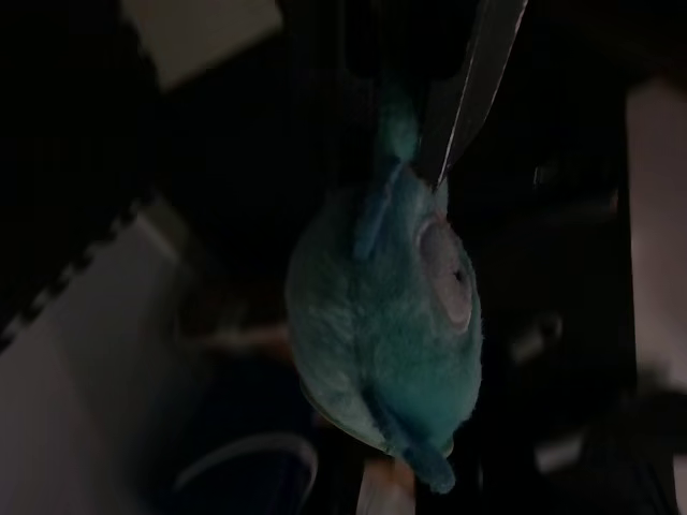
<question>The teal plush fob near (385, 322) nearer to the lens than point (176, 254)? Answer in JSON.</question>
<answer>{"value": true}</answer>
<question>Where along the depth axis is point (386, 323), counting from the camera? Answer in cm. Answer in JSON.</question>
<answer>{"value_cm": 6.8}</answer>
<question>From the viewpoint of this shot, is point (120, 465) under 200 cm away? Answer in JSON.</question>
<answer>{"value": true}</answer>
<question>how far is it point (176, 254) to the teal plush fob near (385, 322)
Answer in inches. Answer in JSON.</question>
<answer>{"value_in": 36.3}</answer>
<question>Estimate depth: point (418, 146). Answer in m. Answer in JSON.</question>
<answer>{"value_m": 0.071}</answer>
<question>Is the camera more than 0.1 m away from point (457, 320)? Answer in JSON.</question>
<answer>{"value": false}</answer>
